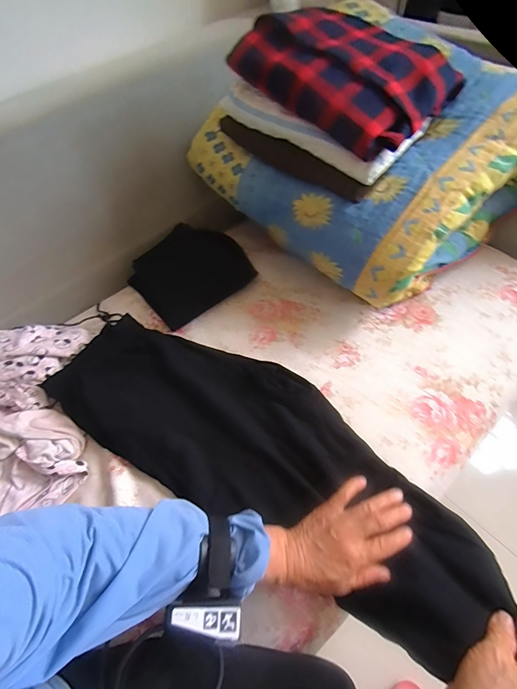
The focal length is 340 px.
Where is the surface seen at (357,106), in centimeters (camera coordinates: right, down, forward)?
(13.2, -31.6, 46.6)

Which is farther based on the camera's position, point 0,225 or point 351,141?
point 0,225

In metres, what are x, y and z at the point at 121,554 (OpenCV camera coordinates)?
(-0.117, 0.180, 0.289)

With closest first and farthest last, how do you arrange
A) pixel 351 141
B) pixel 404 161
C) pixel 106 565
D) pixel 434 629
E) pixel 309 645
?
pixel 106 565 < pixel 434 629 < pixel 309 645 < pixel 351 141 < pixel 404 161

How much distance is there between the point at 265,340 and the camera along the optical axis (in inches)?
24.54

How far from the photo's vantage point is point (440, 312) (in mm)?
616

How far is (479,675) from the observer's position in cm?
28.7

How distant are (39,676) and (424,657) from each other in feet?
1.139

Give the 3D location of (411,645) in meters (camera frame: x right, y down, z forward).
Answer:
(0.157, 0.311, 0.347)

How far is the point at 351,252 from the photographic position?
1.750 feet

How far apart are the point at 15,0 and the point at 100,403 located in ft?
1.822

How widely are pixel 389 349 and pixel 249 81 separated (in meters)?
0.487

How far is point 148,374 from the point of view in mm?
583

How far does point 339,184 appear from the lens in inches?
21.23

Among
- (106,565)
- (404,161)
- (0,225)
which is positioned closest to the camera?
(106,565)

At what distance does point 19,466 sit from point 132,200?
0.538m

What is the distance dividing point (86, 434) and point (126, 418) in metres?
0.078

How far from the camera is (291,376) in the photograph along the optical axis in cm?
54.1

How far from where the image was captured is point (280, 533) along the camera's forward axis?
376 mm

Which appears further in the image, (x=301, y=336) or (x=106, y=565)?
(x=301, y=336)

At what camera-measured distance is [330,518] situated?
15.02 inches

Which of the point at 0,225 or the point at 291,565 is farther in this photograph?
the point at 0,225

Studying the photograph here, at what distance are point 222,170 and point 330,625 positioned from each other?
29.50 inches
